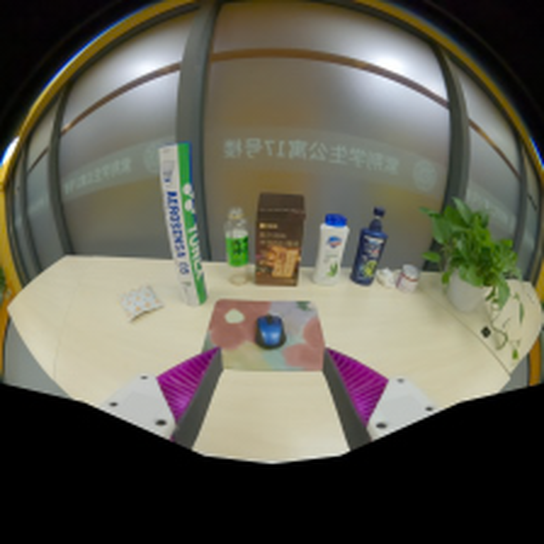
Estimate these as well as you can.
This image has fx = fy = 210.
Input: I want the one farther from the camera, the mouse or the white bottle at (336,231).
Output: The white bottle
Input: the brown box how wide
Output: 10.8 centimeters
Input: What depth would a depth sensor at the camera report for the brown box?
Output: 49.0 centimeters
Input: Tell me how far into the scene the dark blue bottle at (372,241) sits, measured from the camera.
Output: 53.2 centimeters
